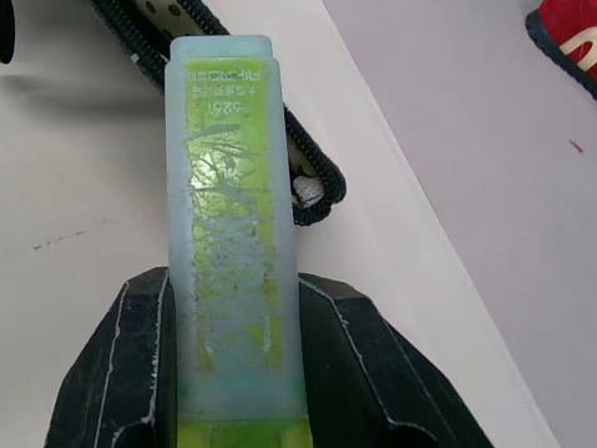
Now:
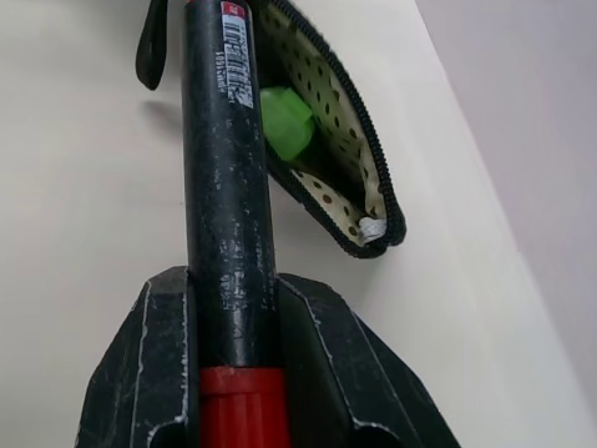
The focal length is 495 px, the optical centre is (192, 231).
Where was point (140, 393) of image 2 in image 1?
on the gripper
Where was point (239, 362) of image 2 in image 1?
moved
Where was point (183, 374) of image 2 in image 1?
on the gripper
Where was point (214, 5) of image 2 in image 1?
moved
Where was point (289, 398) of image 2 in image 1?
on the gripper
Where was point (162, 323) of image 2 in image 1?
on the gripper
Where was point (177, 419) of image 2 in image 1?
on the gripper
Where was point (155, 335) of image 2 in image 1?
on the gripper
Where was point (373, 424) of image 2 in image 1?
on the gripper
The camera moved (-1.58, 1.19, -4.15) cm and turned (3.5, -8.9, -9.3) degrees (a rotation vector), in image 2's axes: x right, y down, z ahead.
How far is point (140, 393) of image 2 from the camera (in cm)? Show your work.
In image 1: it moves with the camera, so can't triangulate
Depth by eye ≈ 6.1 cm
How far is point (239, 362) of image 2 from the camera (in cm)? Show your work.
In image 1: it moved, so can't triangulate
Depth by eye ≈ 8.3 cm
